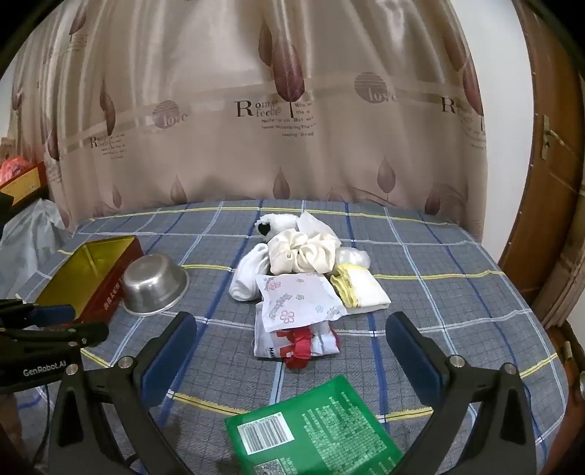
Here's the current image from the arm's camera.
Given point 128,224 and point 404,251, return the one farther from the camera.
My answer is point 128,224.

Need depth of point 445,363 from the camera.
That's 6.1 centimeters.

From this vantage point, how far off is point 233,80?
40.4 centimeters, roughly.

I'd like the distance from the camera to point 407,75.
36.3 centimeters from the camera.

